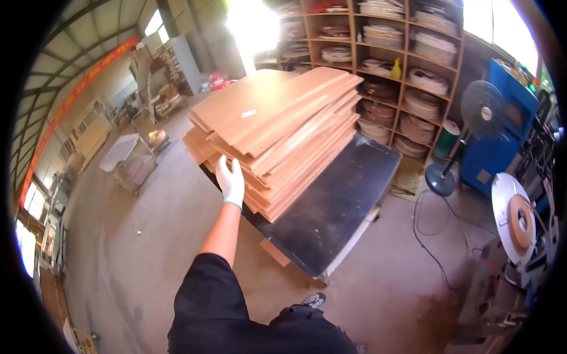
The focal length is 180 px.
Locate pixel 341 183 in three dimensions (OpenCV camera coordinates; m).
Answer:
(0.313, 0.035, 0.957)

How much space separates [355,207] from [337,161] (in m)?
0.314

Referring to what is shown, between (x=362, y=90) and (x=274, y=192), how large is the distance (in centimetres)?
130.3

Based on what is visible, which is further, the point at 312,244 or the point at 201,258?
the point at 312,244

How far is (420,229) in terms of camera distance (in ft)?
4.422

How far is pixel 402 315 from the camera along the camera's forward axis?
950 mm

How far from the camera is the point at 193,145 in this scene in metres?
1.043

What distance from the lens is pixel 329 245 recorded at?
756 mm

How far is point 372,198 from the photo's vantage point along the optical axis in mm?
858

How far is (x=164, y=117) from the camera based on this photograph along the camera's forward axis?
10.771 ft

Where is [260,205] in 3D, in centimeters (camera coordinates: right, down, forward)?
(-10.7, 12.8, 82.3)

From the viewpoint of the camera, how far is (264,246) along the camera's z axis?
4.356ft

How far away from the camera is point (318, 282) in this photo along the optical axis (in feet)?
4.094

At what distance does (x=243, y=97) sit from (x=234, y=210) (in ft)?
2.338

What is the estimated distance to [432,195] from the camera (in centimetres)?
143.1

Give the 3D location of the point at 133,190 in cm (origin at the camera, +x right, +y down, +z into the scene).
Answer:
(-216.9, 20.6, 197.5)

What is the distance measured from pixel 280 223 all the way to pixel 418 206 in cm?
149.8

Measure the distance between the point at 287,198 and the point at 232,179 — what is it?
1.330 feet

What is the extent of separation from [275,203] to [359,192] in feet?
1.432

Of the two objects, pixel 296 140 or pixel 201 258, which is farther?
pixel 296 140
